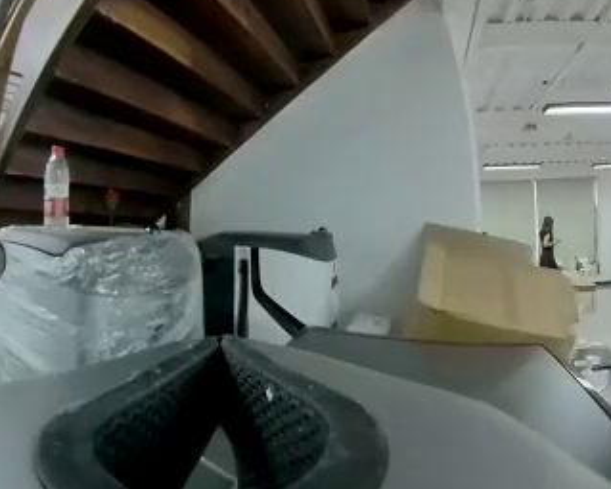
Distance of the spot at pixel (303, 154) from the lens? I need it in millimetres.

1603 millimetres

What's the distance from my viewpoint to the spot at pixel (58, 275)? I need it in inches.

16 inches

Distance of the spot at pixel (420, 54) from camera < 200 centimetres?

Yes

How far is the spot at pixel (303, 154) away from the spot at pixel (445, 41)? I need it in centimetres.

101 centimetres

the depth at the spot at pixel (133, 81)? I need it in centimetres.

90 centimetres

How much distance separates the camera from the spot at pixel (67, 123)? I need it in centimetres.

84 centimetres

